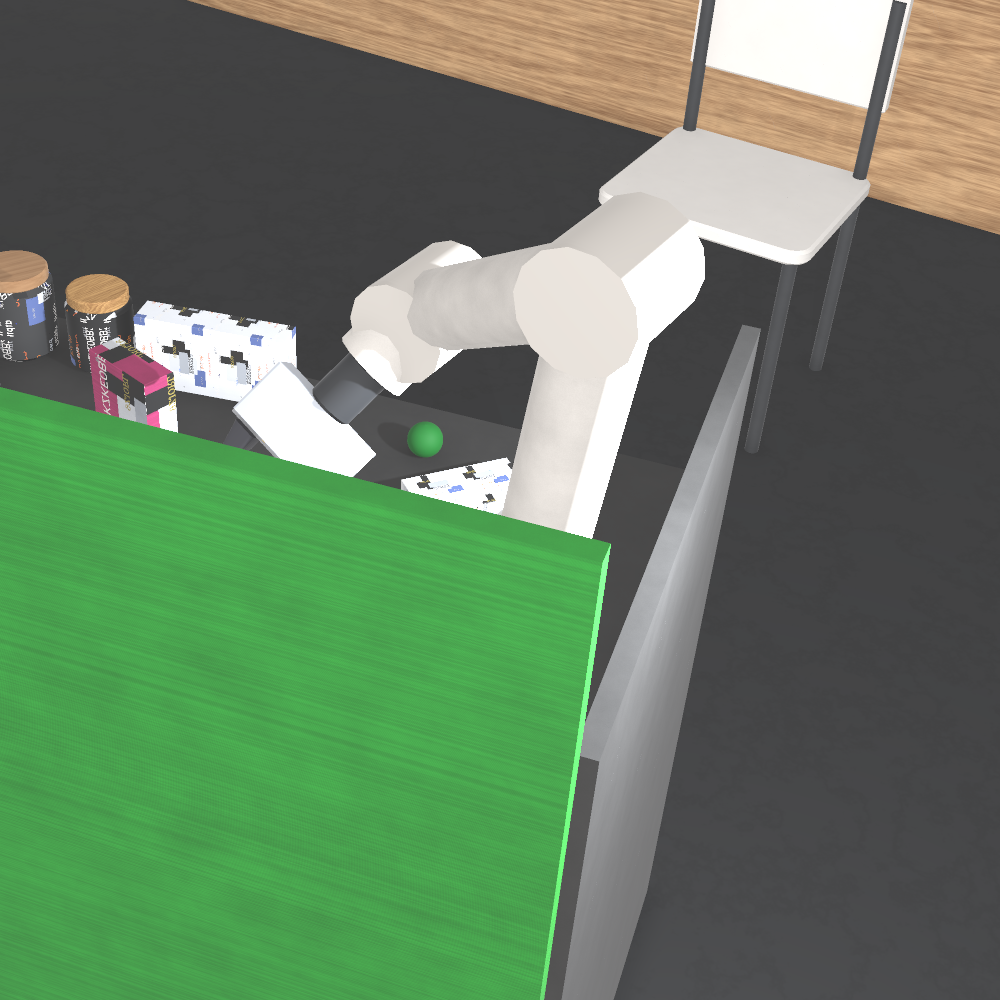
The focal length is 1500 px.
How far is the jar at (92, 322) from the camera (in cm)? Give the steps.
Physical size ~ 7.6 cm
Edge pixels: (67, 326), (133, 318)
Size in pixels = sqrt((133 - 67)**2 + (326 - 318)**2) = 66 px
Depth = focal length * physical size / size in pixels = 1500 * 7.6 / 66 = 172.7 cm
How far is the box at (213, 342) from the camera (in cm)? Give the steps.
Physical size ~ 10.0 cm
Edge pixels: (204, 395), (219, 313)
Size in pixels = sqrt((219 - 204)**2 + (395 - 313)**2) = 83 px
Depth = focal length * physical size / size in pixels = 1500 * 10.0 / 83 = 180.7 cm
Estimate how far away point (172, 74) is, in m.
4.388
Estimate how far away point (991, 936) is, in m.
2.133
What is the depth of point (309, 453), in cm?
131.6
